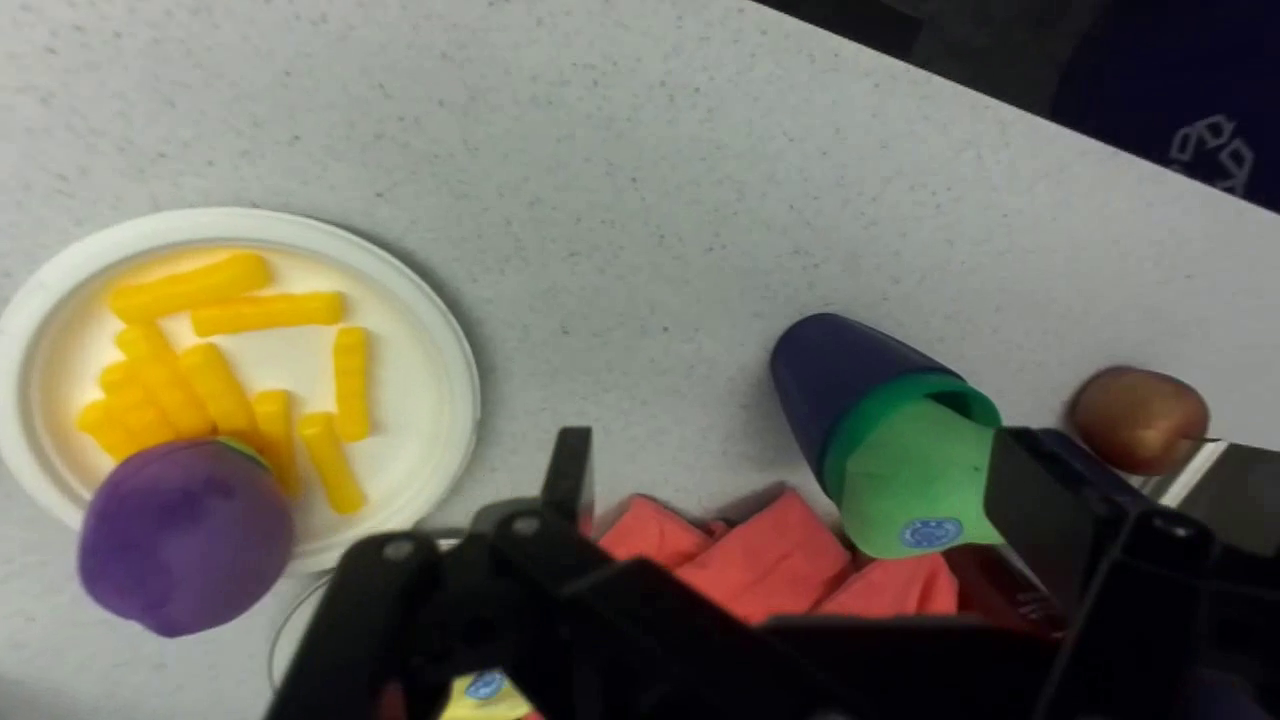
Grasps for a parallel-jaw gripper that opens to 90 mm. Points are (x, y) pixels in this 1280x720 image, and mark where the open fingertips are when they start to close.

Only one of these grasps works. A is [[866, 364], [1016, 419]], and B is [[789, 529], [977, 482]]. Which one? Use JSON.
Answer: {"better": "B", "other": "slips"}

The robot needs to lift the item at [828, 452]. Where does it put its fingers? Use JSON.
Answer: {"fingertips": [[806, 470], [972, 486]]}

